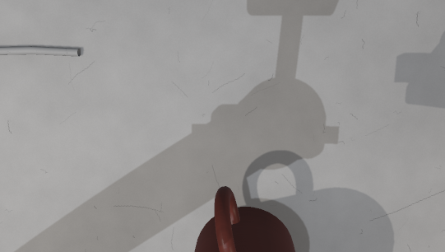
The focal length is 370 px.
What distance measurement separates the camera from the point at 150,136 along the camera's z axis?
29.9 centimetres

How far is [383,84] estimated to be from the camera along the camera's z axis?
280 millimetres

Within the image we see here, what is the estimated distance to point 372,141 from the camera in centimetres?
28.9

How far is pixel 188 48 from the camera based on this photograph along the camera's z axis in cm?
28.4

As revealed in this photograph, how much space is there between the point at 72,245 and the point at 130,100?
135mm

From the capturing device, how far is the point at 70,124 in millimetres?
300

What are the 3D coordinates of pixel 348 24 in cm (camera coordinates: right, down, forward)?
(9.5, -7.7, 27.3)

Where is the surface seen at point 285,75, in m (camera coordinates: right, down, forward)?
(0.049, -0.039, 0.283)

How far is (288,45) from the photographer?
27.9cm

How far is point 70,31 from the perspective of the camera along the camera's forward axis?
0.29 meters

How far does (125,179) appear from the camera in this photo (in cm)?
30.7

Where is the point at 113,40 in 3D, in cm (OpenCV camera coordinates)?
(-8.2, -6.5, 28.6)

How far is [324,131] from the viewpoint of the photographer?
0.951 feet
